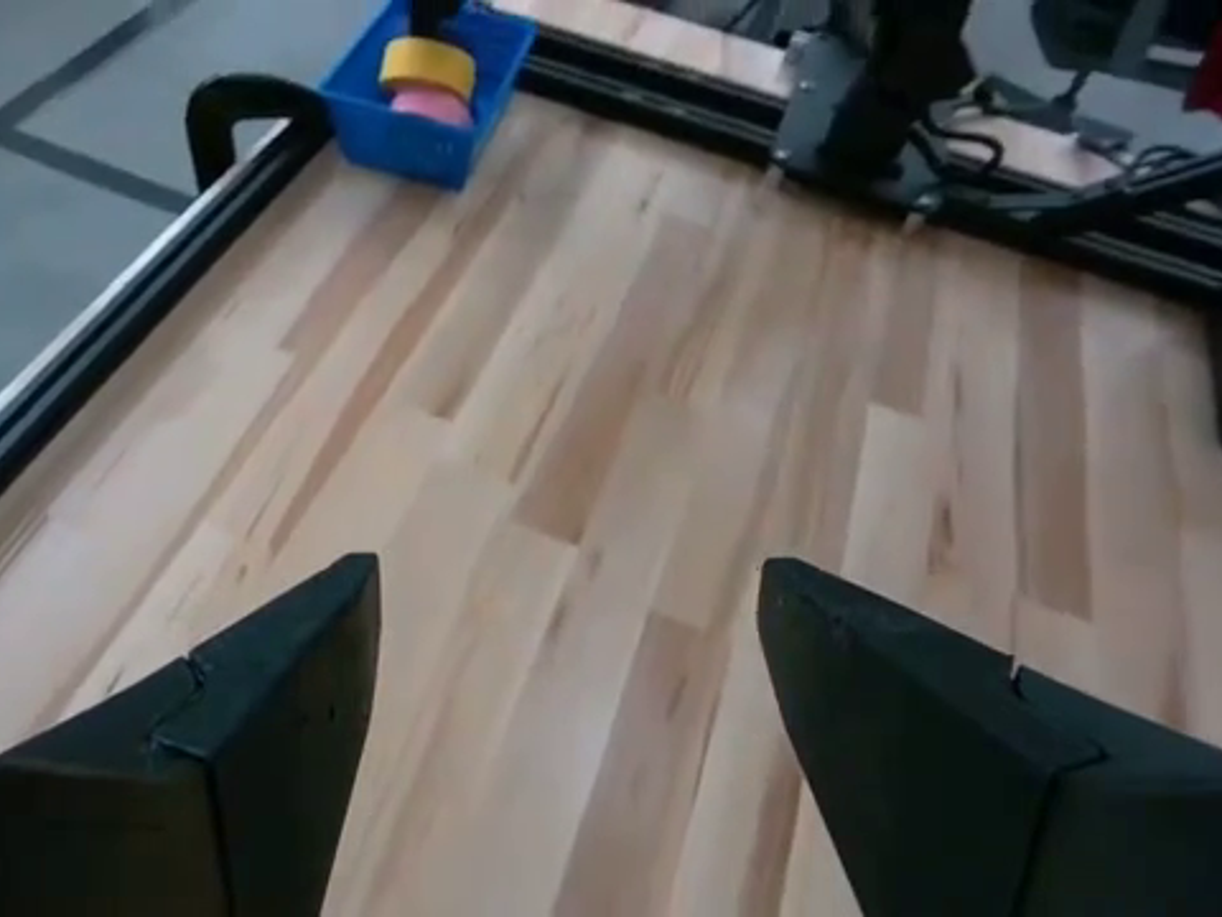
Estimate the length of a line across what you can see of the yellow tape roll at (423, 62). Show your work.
True size ≈ 6.2 cm
Edges: (385, 60), (475, 75)
Apparent size = √((475 - 385)² + (75 - 60)²) = 91 px
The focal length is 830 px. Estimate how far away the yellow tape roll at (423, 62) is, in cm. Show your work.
Depth = focal length × true size / apparent size = 830 × 6.2 / 91 = 56.5 cm
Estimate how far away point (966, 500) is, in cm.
47.1
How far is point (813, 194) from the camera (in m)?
0.627
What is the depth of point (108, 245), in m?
1.737
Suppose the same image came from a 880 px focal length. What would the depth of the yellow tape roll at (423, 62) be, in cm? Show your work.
Depth = focal length × true size / apparent size = 880 × 6.2 / 91 = 60.0 cm
